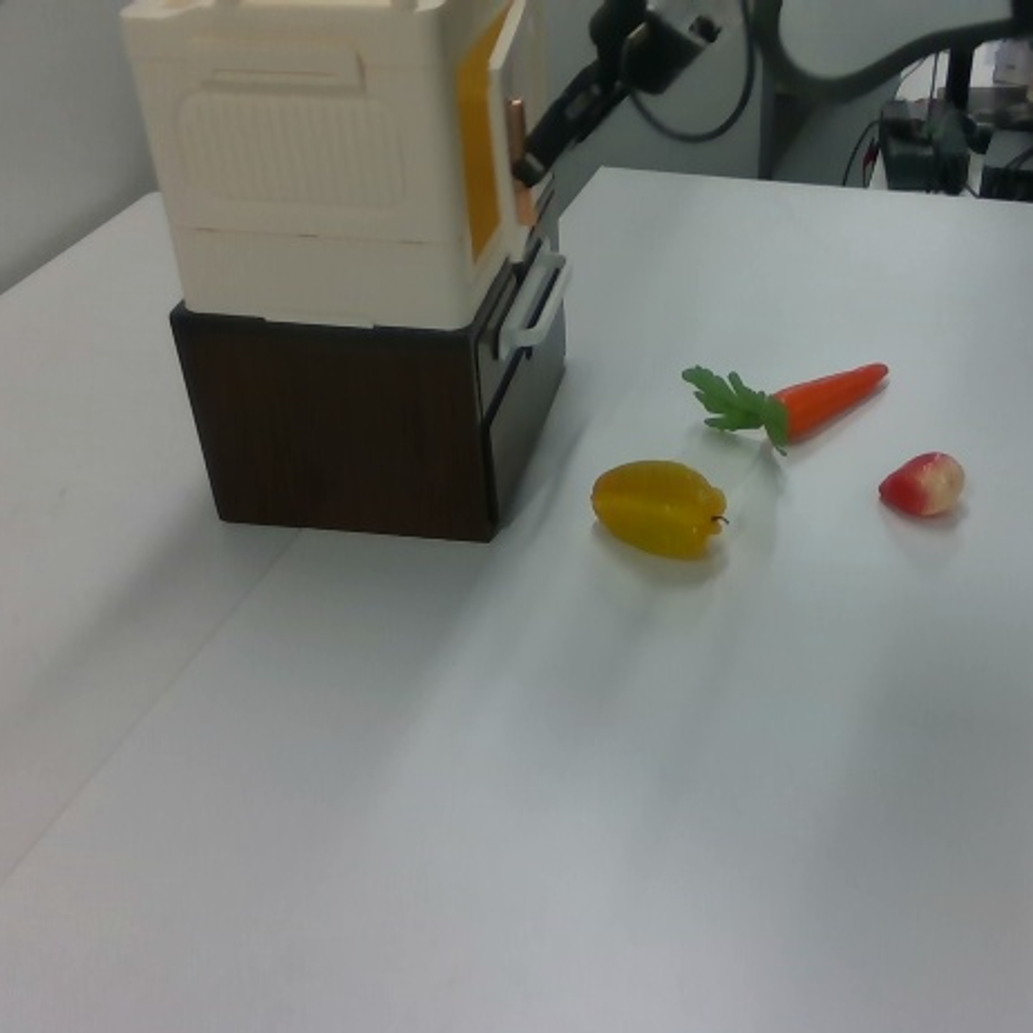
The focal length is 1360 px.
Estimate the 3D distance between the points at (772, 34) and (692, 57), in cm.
14.3
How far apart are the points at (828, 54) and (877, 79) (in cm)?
3.8
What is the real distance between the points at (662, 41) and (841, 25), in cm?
17.4
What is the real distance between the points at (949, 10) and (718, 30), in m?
0.191
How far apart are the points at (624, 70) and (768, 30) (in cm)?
15.6
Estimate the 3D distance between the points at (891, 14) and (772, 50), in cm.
7.6
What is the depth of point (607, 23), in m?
0.968
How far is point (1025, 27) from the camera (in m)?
0.809
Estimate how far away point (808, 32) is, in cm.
82.5
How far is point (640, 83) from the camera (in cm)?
98.1
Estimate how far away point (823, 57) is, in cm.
83.1
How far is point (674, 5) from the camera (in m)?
0.931
